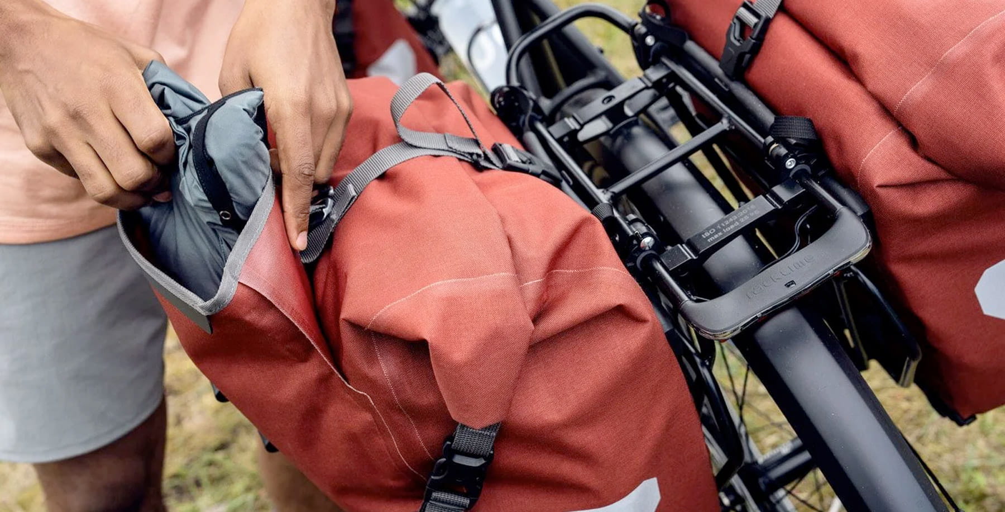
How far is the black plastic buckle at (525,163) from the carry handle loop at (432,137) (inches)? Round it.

~3 in

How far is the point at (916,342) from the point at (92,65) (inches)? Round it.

~25 in

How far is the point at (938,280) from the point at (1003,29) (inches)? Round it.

~7 in

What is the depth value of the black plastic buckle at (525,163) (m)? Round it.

~0.94 m

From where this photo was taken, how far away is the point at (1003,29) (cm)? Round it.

~78 cm

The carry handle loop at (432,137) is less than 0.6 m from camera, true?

No

